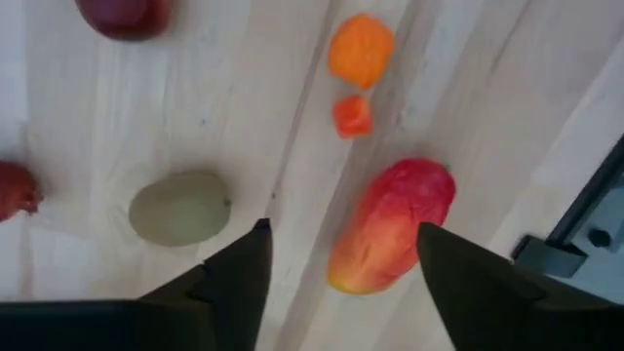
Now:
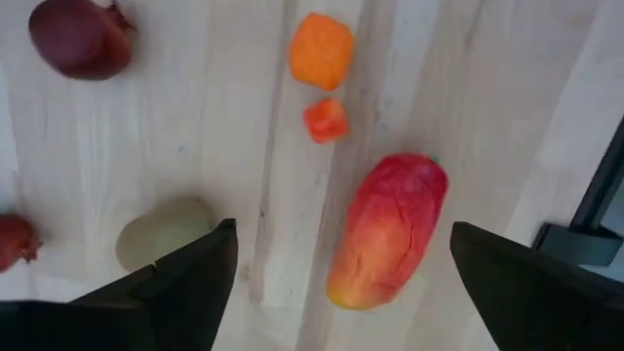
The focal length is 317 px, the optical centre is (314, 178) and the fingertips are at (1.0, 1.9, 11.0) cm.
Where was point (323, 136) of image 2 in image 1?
[349, 133]
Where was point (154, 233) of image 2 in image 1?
[169, 203]
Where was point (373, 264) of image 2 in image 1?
[379, 256]
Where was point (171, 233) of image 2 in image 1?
[186, 205]
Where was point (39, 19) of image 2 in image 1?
out of view
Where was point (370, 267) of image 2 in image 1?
[375, 258]
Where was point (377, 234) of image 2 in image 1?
[387, 229]
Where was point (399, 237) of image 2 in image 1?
[406, 234]
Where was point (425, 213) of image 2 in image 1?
[434, 216]
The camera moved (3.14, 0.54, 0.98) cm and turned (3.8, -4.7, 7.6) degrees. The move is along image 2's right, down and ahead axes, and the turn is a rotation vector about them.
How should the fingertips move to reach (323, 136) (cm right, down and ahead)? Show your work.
Same point in image 1: (349, 133)
Lens distortion: small
Corrected for the turn = (349, 133) rotated by (-3.8, 4.7, -7.6) degrees = (370, 148)
Disparity in x = 370 - 323 = 47 px
Pixels from centre = 370 - 314 = 56 px
Depth = (focal length * move right - pixels from centre * move ahead) / disparity = (317 * 3.14 - 56 * 0.98) / 47 = (995.38 - 54.88) / 47 = 940.5 / 47 = 20.0 cm
Right of the camera = (x - centre x) * depth / focal length = (323 - 314) * 20.0 / 317 = 0.6 cm
Down from the camera = (y - centre y) * depth / focal length = (136 - 178) * 20.0 / 317 = -2.6 cm
From the fingertips = (right, down, depth) - fingertips = (0.6, -2.6, 20.0) - (1.0, 1.9, 11.0) = (-0.4, -4.5, 9.0) cm
If I closed now, would that point be between the fingertips? no
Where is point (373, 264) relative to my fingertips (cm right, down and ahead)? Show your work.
Same point in image 1: (379, 256)
Lens distortion: small
Corrected for the turn = (379, 256) rotated by (-3.8, 4.7, -7.6) degrees = (420, 269)
Disparity in x = 420 - 373 = 47 px
Pixels from centre = 420 - 314 = 106 px
Depth = (focal length * move right - pixels from centre * move ahead) / disparity = (317 * 3.14 - 106 * 0.98) / 47 = (995.38 - 103.88) / 47 = 891.5 / 47 = 19.0 cm
Right of the camera = (x - centre x) * depth / focal length = (373 - 314) * 19.0 / 317 = 3.5 cm
Down from the camera = (y - centre y) * depth / focal length = (264 - 178) * 19.0 / 317 = 5.2 cm
From the fingertips = (right, down, depth) - fingertips = (3.5, 5.2, 19.0) - (1.0, 1.9, 11.0) = (2.5, 3.3, 8.0) cm
If I closed now, would that point be between the fingertips? no
